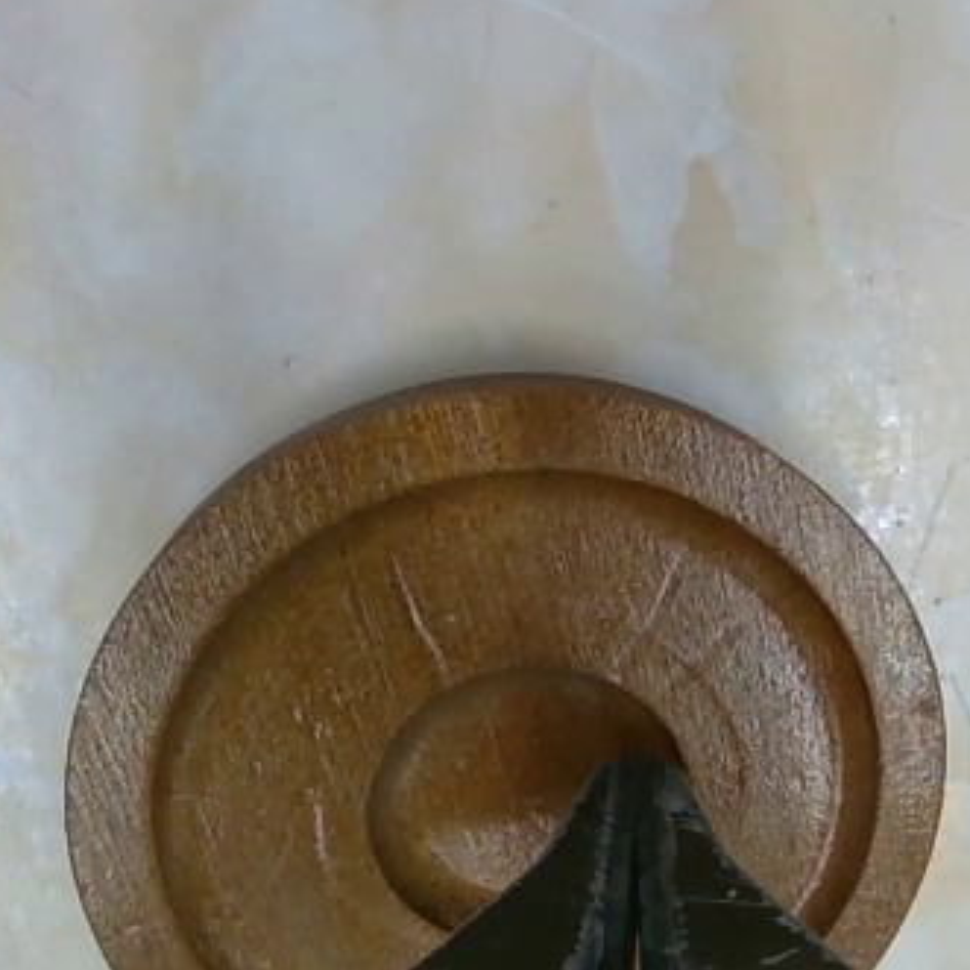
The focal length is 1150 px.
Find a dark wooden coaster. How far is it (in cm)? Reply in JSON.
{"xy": [496, 584], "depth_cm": 13.5}
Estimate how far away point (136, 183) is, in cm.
11.9
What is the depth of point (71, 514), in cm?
13.0
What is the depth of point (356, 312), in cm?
12.7
